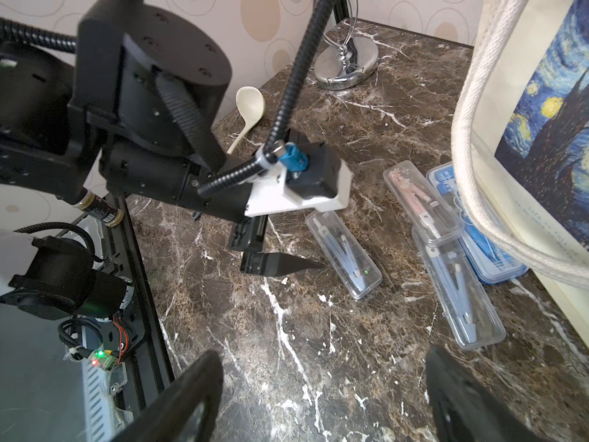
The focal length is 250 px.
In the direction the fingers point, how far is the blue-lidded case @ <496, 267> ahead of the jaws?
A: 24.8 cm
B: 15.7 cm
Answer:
B: 15.7 cm
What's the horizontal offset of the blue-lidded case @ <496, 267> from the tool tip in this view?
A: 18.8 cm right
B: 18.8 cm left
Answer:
A: 18.8 cm right
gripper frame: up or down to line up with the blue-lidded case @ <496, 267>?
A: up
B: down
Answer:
B: down
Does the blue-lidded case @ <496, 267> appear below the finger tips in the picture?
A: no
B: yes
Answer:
A: no
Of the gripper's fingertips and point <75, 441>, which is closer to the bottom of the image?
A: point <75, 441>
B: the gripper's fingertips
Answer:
A: point <75, 441>
